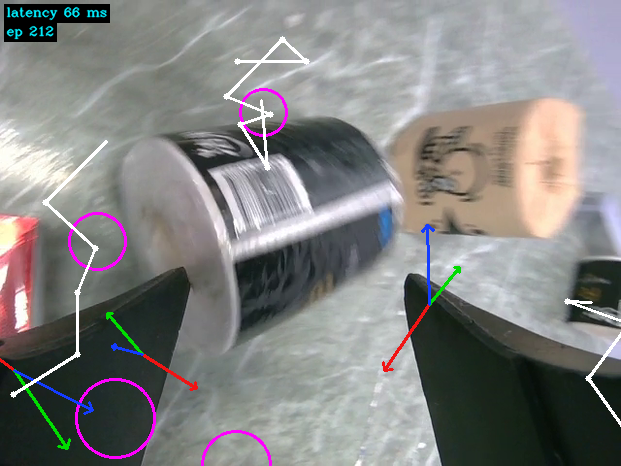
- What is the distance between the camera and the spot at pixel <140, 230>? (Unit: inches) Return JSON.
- {"answer_in": 7.6}
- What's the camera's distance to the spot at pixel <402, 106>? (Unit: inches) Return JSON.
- {"answer_in": 13.3}
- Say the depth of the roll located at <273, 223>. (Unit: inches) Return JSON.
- {"answer_in": 5.8}
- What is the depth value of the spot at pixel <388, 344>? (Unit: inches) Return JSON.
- {"answer_in": 13.4}
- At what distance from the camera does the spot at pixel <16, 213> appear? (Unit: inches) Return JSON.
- {"answer_in": 7.2}
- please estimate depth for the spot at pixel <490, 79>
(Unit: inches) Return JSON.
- {"answer_in": 16.6}
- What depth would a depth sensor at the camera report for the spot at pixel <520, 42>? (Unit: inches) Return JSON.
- {"answer_in": 18.0}
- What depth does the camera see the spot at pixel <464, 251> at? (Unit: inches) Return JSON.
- {"answer_in": 15.9}
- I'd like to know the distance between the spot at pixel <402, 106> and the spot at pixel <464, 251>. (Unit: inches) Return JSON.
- {"answer_in": 6.6}
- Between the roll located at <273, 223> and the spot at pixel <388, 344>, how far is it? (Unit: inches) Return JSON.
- {"answer_in": 9.3}
